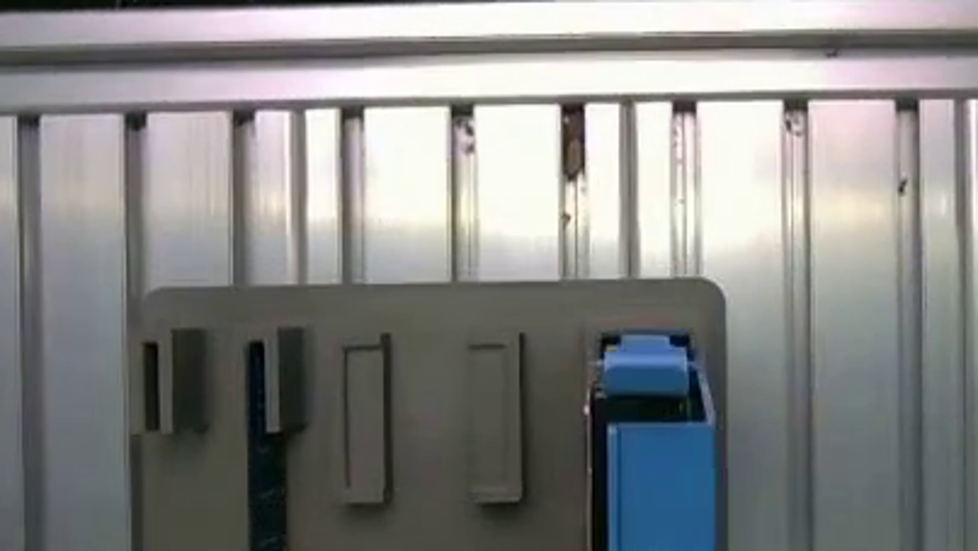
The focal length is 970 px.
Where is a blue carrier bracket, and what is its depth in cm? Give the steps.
Pixel: (661, 416)
Endpoints: (606, 450), (715, 443)
Size in the image = √((715 − 606)² + (450 − 443)²) = 109 px
Actual size ≈ 2.1 cm
Depth = focal length × actual size ÷ size in the image = 970 × 2.1 ÷ 109 = 18.7 cm
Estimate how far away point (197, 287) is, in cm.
34.3
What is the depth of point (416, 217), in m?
0.348
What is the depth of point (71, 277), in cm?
35.0
